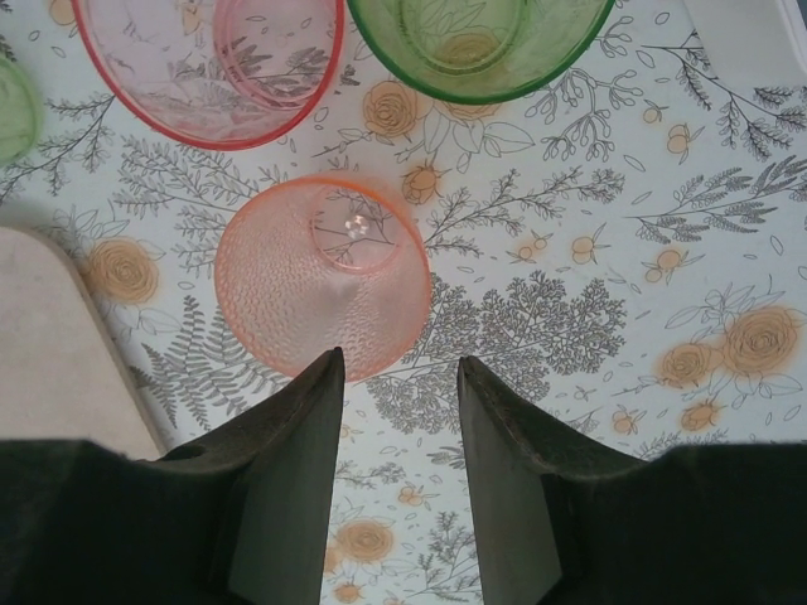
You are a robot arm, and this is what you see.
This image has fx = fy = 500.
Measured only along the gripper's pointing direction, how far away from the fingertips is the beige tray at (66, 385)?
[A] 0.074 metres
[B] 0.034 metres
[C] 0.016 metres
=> A
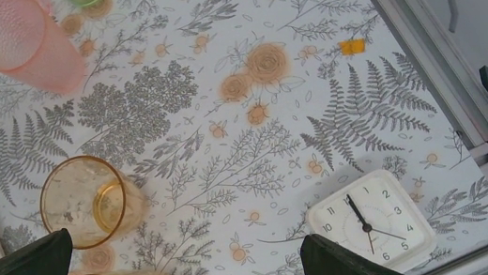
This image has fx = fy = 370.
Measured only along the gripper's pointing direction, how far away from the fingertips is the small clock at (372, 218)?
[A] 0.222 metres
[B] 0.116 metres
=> B
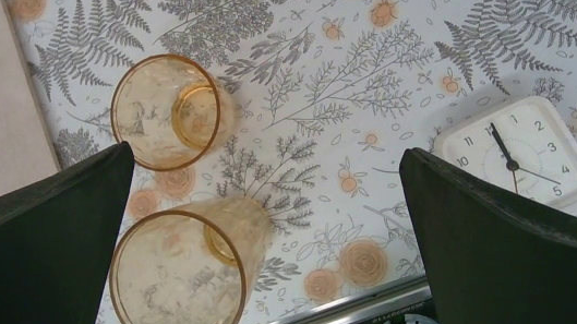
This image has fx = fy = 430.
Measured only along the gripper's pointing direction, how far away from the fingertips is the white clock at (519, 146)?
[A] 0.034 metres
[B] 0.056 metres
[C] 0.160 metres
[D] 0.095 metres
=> D
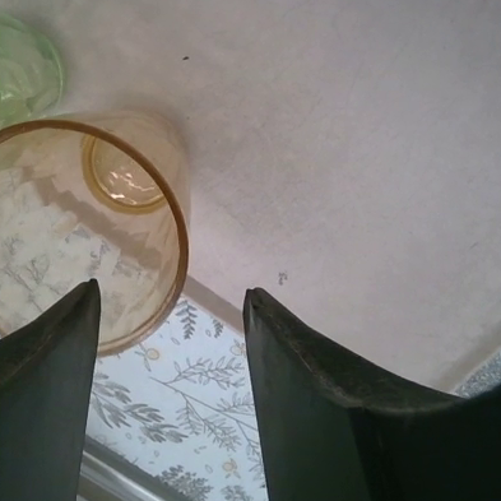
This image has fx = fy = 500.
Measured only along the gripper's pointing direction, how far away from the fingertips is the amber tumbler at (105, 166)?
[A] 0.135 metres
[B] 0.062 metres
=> A
